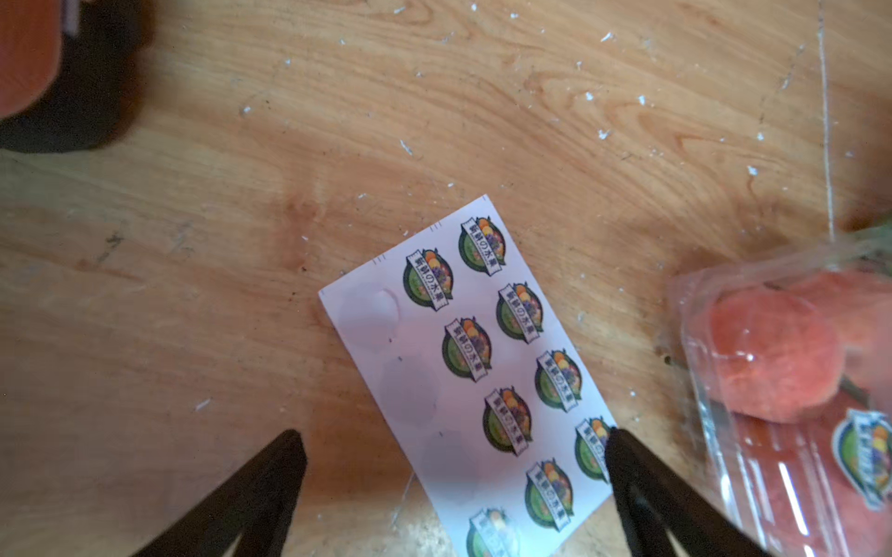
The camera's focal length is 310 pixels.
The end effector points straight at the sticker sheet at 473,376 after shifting 8 millimetres right and 0 millimetres up.
